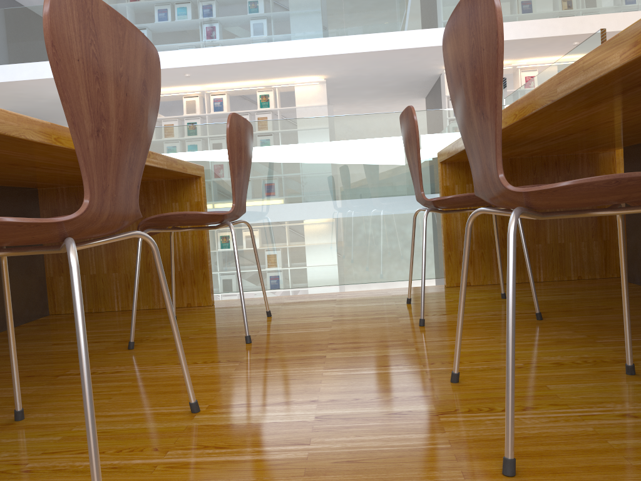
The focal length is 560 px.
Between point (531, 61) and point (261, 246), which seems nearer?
point (261, 246)

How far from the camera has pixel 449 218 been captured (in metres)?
2.47

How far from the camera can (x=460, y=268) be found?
8.14 ft

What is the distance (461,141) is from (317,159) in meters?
0.76

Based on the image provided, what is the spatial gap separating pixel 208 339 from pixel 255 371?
44 centimetres

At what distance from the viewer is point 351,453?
0.87m

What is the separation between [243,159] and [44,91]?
7.41 m

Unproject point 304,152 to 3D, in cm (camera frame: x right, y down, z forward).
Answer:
(-7, -40, 250)

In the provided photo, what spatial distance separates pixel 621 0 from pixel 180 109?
7.40 meters

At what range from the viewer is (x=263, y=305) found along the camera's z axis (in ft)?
7.59

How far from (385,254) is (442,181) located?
414 millimetres

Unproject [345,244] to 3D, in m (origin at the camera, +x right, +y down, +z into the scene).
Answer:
(0.12, 0.02, 2.53)

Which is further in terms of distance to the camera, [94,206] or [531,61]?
[531,61]

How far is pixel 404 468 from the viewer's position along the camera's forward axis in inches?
31.6

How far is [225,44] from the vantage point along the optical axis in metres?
7.20

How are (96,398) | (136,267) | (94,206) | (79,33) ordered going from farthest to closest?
(136,267), (96,398), (94,206), (79,33)

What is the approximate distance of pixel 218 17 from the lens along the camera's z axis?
719 centimetres

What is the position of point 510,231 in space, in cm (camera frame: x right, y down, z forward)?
(27, -1, 80)

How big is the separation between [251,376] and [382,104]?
9.96 m

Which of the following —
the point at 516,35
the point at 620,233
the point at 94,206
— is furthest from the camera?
the point at 516,35

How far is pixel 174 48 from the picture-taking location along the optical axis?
724cm

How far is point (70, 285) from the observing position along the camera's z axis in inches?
95.6
